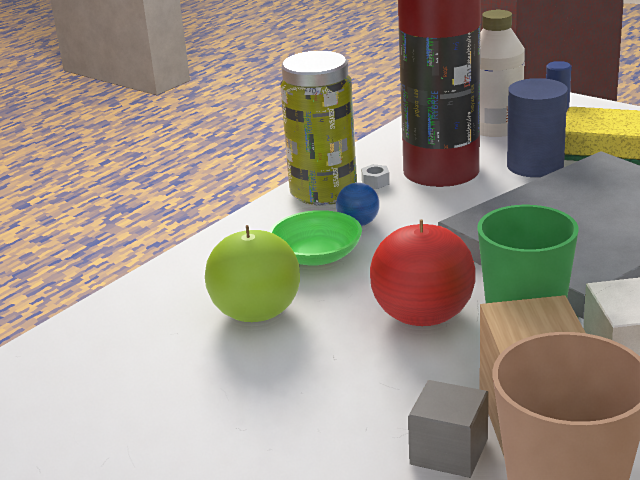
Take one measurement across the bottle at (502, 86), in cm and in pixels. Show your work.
True span ≈ 13.0 cm
Edges: (502, 10), (502, 136)
Span in the image = 136 - 10 = 126 px
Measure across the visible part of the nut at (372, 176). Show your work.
True span ≈ 2.5 cm
Edges: (362, 176), (388, 176)
Span in the image = 388 - 362 = 26 px
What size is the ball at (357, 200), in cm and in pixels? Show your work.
True span ≈ 3.9 cm
Edges: (340, 191), (377, 212)
Span in the image = √((377 - 340)² + (212 - 191)²) = 43 px
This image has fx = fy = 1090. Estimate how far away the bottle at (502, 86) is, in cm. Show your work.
Depth = focal length × true span / span in the image = 1090 × 13.0 / 126 = 112.5 cm
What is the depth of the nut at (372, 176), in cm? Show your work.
Depth = focal length × true span / span in the image = 1090 × 2.5 / 26 = 104.8 cm
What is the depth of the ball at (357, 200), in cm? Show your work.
Depth = focal length × true span / span in the image = 1090 × 3.9 / 43 = 98.9 cm
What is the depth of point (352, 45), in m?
4.006
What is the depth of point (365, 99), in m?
3.529
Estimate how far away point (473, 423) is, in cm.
67.9
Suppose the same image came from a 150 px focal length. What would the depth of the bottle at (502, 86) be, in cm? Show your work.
Depth = focal length × true span / span in the image = 150 × 13.0 / 126 = 15.5 cm
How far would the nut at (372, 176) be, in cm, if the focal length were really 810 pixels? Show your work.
Depth = focal length × true span / span in the image = 810 × 2.5 / 26 = 77.9 cm
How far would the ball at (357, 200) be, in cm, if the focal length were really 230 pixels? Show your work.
Depth = focal length × true span / span in the image = 230 × 3.9 / 43 = 20.9 cm
